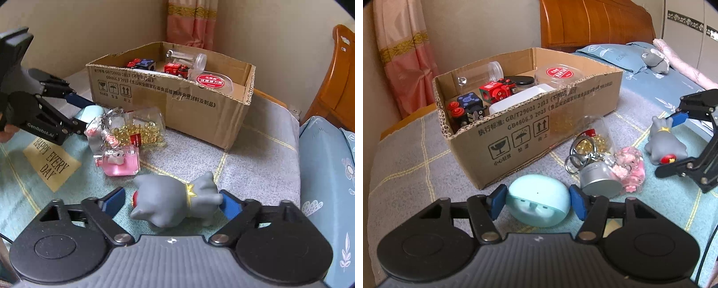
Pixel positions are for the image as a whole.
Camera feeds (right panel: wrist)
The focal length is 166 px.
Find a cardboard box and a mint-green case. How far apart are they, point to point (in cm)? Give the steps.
Cardboard box: pixel (531, 124), depth ≈ 15.7 cm
Mint-green case: pixel (538, 203), depth ≈ 12.1 cm
Difference across the image ≈ 6.6 cm
Depth difference = 15.7 − 12.1 = 3.6 cm
Total distance = √(difference across the image² + depth difference²) = √(6.6² + 3.6²) = 7.5 cm
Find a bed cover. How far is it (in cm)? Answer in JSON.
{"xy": [407, 159], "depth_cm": 19.8}
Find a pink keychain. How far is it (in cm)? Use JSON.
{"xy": [631, 168], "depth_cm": 14.0}
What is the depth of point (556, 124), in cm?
18.1
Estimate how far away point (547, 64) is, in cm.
35.0
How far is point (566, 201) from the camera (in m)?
0.13
